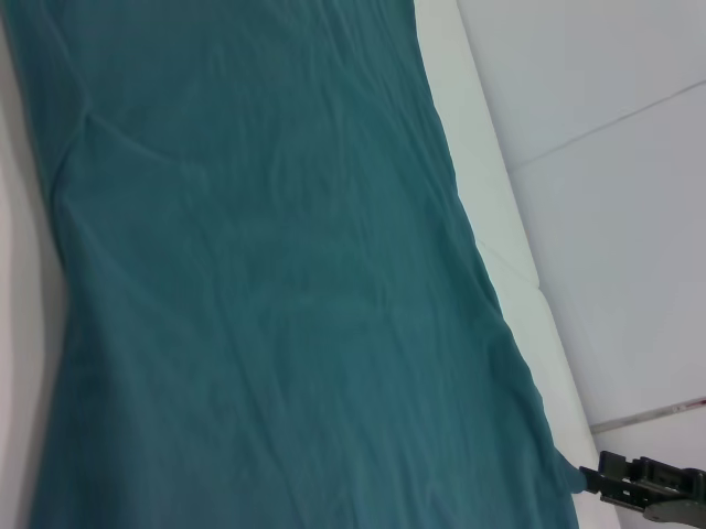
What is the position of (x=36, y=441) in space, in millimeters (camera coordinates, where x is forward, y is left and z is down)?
(201, 91, 51)

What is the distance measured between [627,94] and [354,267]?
66.8cm

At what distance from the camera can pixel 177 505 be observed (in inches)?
8.96

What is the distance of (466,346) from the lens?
1.779ft

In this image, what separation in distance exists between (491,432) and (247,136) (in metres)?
0.300

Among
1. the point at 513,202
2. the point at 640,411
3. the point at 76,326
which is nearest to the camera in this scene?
the point at 76,326

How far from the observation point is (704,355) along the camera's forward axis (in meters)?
0.768

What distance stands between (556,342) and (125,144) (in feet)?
2.252

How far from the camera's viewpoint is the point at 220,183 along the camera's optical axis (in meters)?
0.326

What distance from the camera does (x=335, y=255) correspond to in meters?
0.404

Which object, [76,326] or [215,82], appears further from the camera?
[215,82]

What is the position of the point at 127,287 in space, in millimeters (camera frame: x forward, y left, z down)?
(241, 78, 7)

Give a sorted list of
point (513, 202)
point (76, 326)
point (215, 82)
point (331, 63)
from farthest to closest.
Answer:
point (513, 202) → point (331, 63) → point (215, 82) → point (76, 326)

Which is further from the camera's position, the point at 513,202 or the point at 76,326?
the point at 513,202

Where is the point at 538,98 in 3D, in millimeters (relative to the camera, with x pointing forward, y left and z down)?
(987, -282, -249)

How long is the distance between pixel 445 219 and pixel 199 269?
0.360 meters

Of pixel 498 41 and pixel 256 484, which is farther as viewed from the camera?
pixel 498 41

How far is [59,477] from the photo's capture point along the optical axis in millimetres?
195

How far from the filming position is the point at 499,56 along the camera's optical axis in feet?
3.405

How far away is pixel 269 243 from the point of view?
345 mm

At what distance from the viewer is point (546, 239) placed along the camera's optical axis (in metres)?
0.919

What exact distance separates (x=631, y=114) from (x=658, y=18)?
14.3cm

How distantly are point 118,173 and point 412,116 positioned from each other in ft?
1.420
